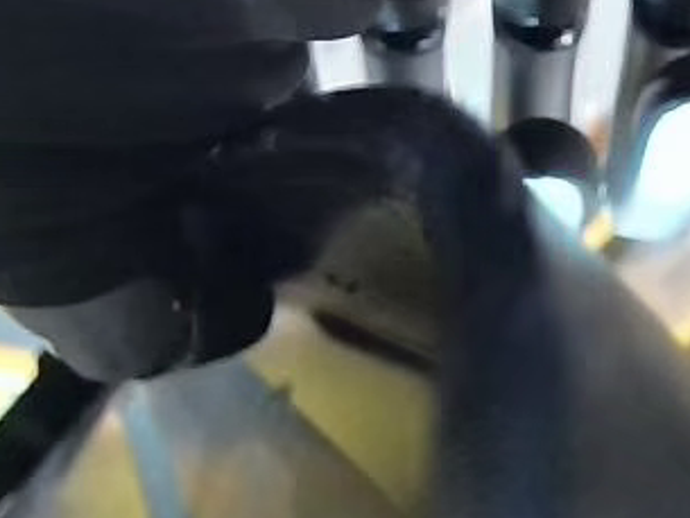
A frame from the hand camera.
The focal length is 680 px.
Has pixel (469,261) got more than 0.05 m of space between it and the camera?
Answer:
Yes
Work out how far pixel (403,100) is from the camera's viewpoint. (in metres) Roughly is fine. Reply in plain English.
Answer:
Roughly 0.08 m.
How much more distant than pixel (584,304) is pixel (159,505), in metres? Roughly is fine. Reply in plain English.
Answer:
It's 0.02 m farther away.
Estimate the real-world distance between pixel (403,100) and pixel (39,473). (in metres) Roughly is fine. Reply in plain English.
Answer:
roughly 0.07 m
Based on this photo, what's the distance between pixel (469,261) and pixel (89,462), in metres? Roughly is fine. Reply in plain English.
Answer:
Somewhere around 0.06 m.
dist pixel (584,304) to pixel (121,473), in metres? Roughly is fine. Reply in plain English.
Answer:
That's roughly 0.06 m.
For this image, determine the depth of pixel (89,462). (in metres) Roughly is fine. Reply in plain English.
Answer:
About 0.09 m.
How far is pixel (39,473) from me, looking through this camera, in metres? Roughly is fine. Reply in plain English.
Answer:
It's about 0.10 m away.
